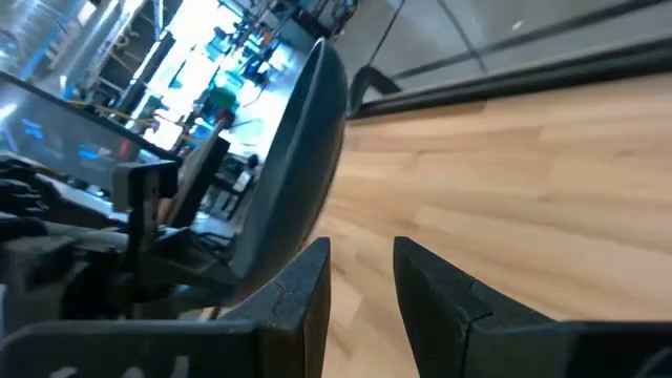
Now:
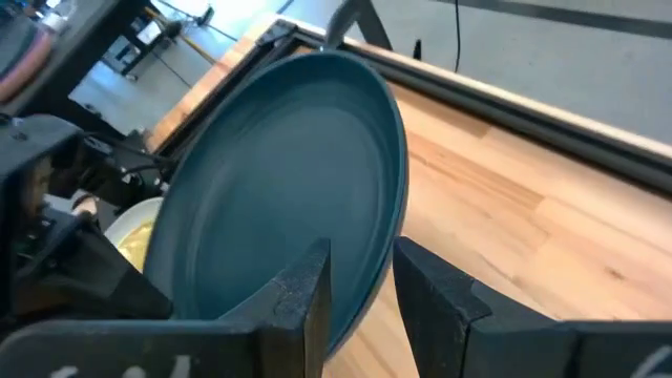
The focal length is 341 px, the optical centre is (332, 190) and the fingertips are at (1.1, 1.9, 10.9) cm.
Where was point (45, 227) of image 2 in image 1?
[160, 233]
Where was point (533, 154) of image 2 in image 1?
[527, 102]
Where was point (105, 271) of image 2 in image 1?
[198, 263]
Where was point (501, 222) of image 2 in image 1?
[510, 161]
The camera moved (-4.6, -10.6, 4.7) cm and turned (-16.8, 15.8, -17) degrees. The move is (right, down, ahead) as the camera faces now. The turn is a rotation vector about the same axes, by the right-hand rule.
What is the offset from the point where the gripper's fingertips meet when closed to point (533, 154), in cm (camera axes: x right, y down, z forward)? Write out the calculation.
Same point in image 1: (527, 102)
Lens distortion: small
Corrected for the turn = (527, 102) rotated by (16.8, -15.8, 17) degrees = (460, 52)
Disparity in y = 52 − 154 = -102 px
Pixels from centre = 52 − 190 = -138 px
Depth = (focal length × move down − pixels from centre × move ahead) / disparity = (341 × (-10.6) − (-138) × 4.7) / (-102) = (-3614.6 − (-648.6)) / (-102) = -2966 / (-102) = 29.1 cm
Right of the camera ≈ 17.4 cm
Down from the camera ≈ -3.1 cm
Offset = (right, down, depth) − fingertips = (17.4, -3.1, 29.1) − (1.1, 1.9, 10.9) = (16.3, -5.0, 18.2) cm
Between the fingers? no
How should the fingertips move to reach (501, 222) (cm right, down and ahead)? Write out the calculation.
Same point in image 1: (510, 161)
Lens distortion: small
Corrected for the turn = (510, 161) rotated by (16.8, -15.8, 17) degrees = (424, 103)
Disparity in y = 103 − 222 = -119 px
Pixels from centre = 103 − 190 = -87 px
Depth = (focal length × move down − pixels from centre × move ahead) / disparity = (341 × (-10.6) − (-87) × 4.7) / (-119) = (-3614.6 − (-408.9)) / (-119) = -3205.7 / (-119) = 26.9 cm
Right of the camera = (x − centre x) × depth / focal length = (501 − 332) × 26.9 / 341 = 13.3 cm
Down from the camera = (y − centre y) × depth / focal length = (222 − 190) × 26.9 / 341 = 2.5 cm
Offset = (right, down, depth) − fingertips = (13.3, 2.5, 26.9) − (1.1, 1.9, 10.9) = (12.2, 0.6, 16.0) cm
Between the fingers? no
